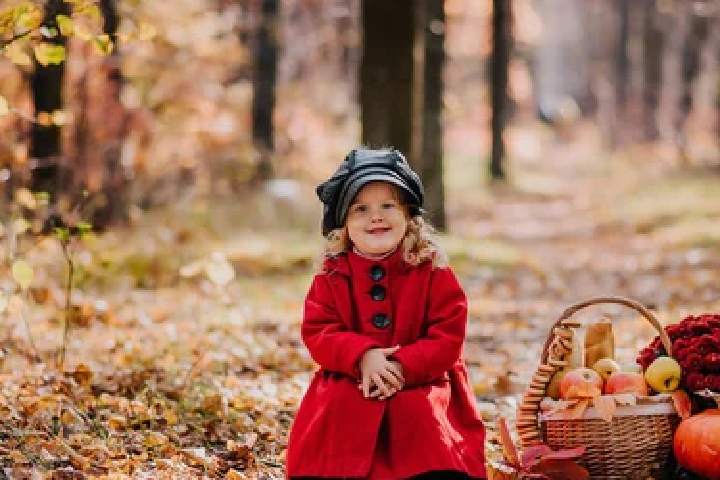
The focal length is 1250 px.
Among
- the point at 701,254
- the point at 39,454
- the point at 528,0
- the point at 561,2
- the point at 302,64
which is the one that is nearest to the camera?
the point at 39,454

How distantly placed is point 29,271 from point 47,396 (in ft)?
2.09

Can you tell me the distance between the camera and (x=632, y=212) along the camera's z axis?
19.9 meters

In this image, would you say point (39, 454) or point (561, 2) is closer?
point (39, 454)

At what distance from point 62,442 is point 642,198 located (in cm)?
1816

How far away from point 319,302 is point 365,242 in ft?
1.11

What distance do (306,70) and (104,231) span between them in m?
17.6

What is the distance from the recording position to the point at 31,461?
513cm

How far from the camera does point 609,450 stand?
5421 millimetres

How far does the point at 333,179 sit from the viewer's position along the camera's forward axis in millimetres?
5383

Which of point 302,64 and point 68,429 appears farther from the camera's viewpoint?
point 302,64

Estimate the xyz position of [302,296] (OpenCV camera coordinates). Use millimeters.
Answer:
(-484, 476, 10505)

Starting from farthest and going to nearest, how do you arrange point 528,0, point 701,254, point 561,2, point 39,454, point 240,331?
point 561,2 → point 528,0 → point 701,254 → point 240,331 → point 39,454

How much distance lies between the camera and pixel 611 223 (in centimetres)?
1861

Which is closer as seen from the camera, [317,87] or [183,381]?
[183,381]

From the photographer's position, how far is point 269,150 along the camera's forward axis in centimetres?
2081

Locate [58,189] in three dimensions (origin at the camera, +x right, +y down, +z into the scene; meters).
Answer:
(-3.05, -0.51, 12.69)

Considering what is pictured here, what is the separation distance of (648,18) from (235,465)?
3252cm

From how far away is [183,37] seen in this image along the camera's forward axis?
18.6 meters

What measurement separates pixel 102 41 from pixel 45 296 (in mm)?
4001

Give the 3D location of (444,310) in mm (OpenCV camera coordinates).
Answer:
(360, 299, 5322)

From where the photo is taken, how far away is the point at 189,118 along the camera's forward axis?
18.4 meters

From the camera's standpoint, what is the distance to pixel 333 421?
5232mm
